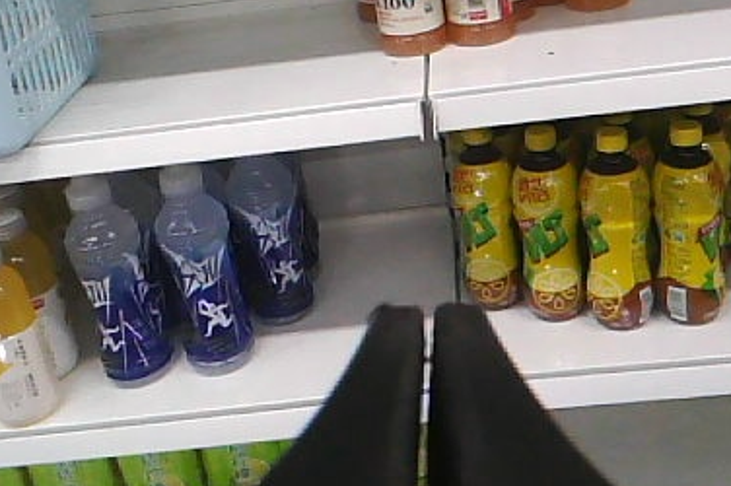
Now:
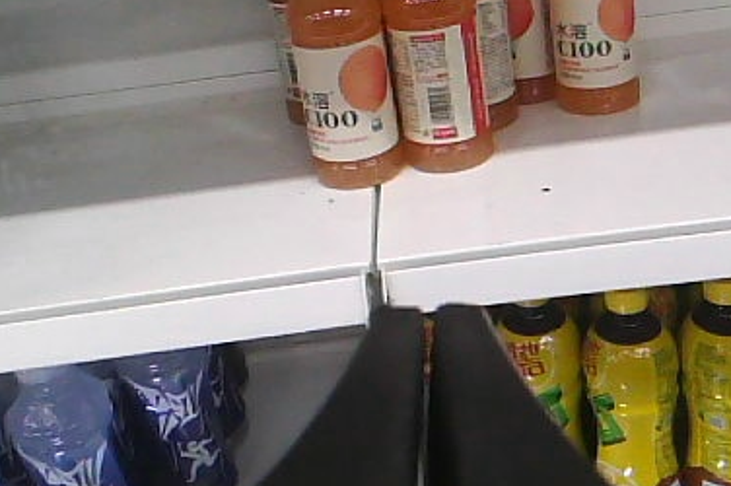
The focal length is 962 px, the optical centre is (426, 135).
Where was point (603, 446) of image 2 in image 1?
[593, 258]
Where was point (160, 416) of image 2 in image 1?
[260, 239]
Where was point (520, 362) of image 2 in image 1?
[531, 191]
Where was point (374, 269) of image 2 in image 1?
[425, 99]
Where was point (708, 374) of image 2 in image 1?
[671, 199]
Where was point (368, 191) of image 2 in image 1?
[420, 58]
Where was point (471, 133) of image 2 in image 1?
[497, 16]
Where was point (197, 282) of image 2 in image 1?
[301, 107]
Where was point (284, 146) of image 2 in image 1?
[358, 34]
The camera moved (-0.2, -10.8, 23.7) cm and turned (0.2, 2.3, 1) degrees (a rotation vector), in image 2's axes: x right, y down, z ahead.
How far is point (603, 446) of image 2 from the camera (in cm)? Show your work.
Same point in image 1: (593, 258)
Lens distortion: small
With the camera's turn undone = (593, 258) rotated by (-0.2, -2.3, -1) degrees = (556, 258)
Parallax in y = 258 - 446 = -188 px
Pixels from centre = 258 - 135 = 123 px
Depth = (focal length * move down - pixels from centre * move ahead) / parallax = (962 * (-10.8) - 123 * 23.7) / (-188) = (-10389.6 - 2915.1) / (-188) = -13304.7 / (-188) = 70.8 cm
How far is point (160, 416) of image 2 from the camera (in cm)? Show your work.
Same point in image 1: (260, 239)
Lens distortion: small
With the camera's turn undone = (260, 239) rotated by (-0.2, -2.3, -1) degrees = (222, 246)
Parallax in y = 246 - 416 = -170 px
Pixels from centre = 246 - 135 = 111 px
Depth = (focal length * move down - pixels from centre * move ahead) / parallax = (962 * (-10.8) - 111 * 23.7) / (-170) = (-10389.6 - 2630.7) / (-170) = -13020.3 / (-170) = 76.6 cm
